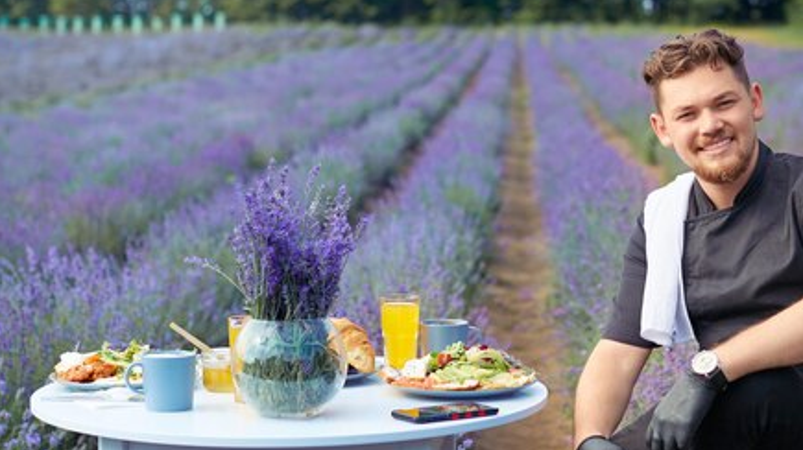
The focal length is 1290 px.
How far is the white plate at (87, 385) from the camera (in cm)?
258.0
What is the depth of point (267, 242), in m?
2.242
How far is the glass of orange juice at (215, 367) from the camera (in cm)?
256.8
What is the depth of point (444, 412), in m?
2.314
